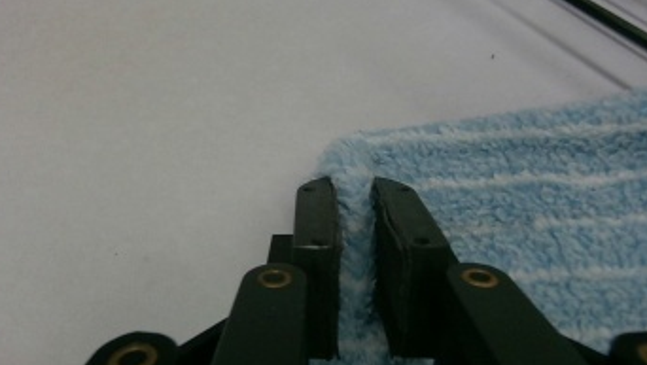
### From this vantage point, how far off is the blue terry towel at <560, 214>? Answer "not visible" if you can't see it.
approx. 106 mm

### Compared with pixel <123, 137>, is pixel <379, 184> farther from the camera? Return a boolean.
false

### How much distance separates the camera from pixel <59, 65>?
approx. 148 mm

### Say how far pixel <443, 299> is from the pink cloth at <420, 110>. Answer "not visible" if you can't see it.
not visible

